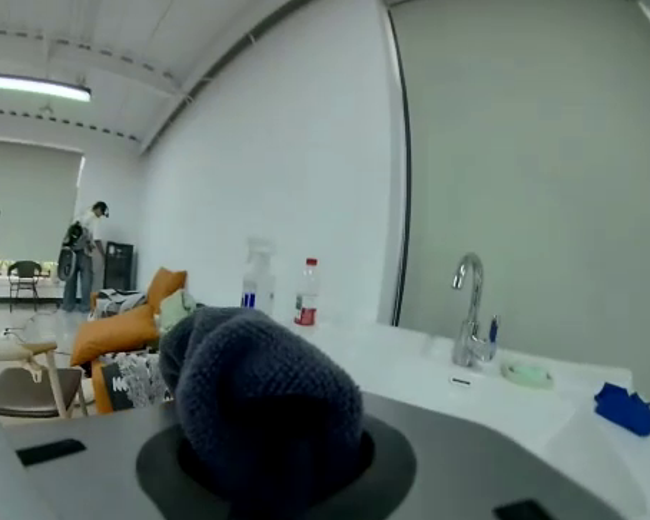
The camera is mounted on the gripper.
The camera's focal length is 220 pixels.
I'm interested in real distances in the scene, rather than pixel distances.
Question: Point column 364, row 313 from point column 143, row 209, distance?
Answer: 318.5 cm.

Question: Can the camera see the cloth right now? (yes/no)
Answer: Yes.

